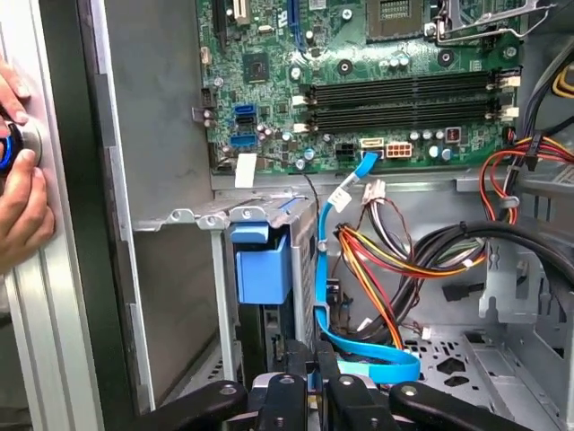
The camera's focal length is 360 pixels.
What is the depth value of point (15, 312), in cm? 40.7 centimetres
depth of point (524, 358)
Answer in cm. 26.2 centimetres
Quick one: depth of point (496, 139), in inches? 10.5 inches
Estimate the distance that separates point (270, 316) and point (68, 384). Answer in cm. 36.7 centimetres
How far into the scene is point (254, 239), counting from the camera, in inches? 6.4 inches
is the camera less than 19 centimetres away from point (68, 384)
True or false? false
